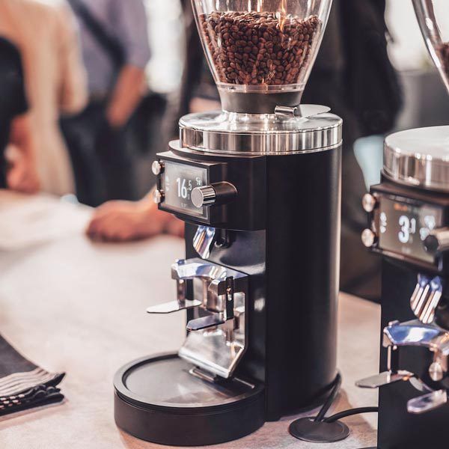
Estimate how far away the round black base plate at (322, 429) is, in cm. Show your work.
Opposite edges: (288, 426), (349, 434)
Actual span: about 6.7 cm
Span in pixels = sqrt((349 - 288)^2 + (434 - 426)^2) = 62 px
Focal length: about 1420 px
Depth = focal length * actual span / span in pixels = 1420 * 6.7 / 62 = 153.5 cm
